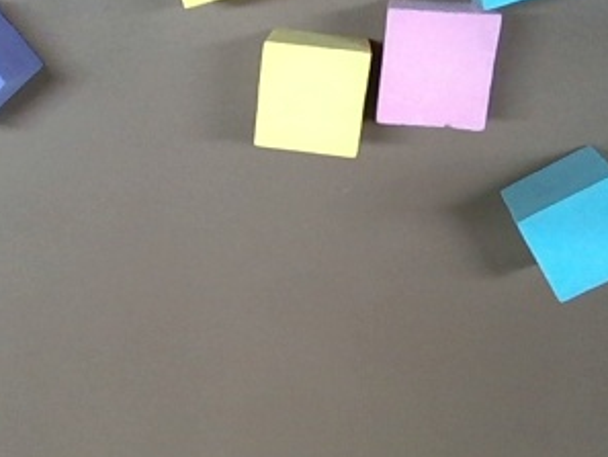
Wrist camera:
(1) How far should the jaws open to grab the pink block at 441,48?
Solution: Around 0.058 meters across.
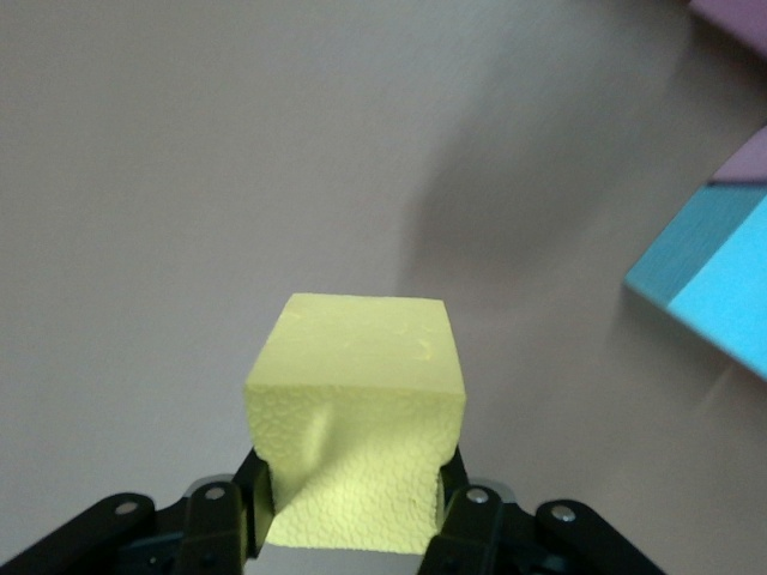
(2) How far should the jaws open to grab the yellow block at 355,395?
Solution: Around 0.059 meters across.
